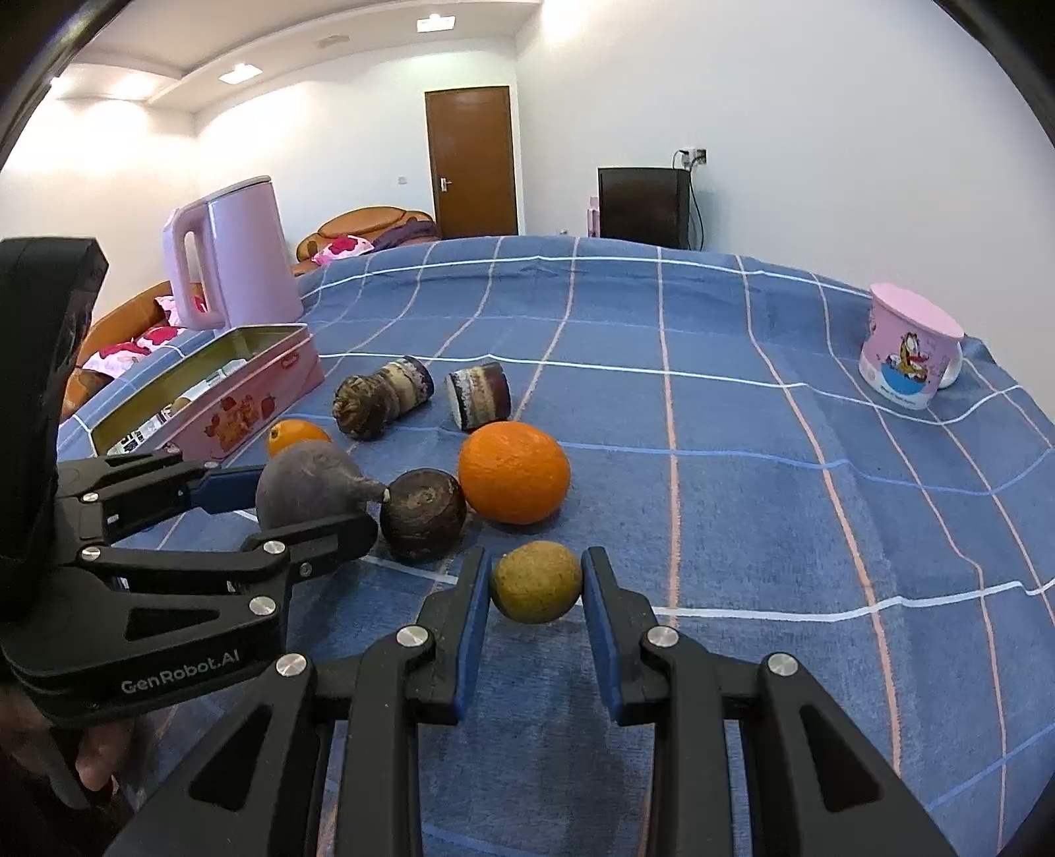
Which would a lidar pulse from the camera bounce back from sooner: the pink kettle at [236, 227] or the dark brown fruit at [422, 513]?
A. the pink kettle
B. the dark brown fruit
B. the dark brown fruit
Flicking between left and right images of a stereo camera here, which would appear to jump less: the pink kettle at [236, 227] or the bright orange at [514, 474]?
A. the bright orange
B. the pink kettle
B. the pink kettle
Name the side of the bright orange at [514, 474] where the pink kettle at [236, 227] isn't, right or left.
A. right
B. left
A. right
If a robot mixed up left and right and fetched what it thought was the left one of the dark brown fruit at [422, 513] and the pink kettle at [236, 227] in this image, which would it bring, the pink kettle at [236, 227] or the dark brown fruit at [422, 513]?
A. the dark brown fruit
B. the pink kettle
A. the dark brown fruit
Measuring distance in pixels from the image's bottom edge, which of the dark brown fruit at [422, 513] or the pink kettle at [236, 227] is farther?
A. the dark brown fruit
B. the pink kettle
B. the pink kettle
